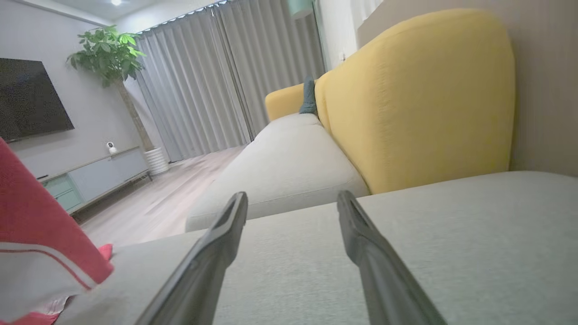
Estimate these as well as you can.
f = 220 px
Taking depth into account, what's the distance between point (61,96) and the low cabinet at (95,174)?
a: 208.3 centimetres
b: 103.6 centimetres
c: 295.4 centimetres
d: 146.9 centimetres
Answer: b: 103.6 centimetres
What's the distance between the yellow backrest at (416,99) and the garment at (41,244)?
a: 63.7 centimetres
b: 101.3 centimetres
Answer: a: 63.7 centimetres
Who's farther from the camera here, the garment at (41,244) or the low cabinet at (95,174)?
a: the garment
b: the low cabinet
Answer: b: the low cabinet
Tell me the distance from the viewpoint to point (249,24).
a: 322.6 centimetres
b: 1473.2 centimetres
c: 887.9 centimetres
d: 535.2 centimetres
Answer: a: 322.6 centimetres
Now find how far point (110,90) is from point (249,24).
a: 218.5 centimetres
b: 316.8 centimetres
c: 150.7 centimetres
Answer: a: 218.5 centimetres
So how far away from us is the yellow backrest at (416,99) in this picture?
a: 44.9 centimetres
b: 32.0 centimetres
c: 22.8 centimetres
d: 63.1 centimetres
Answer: a: 44.9 centimetres
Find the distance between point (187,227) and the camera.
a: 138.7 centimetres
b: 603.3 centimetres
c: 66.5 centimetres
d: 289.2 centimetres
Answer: c: 66.5 centimetres
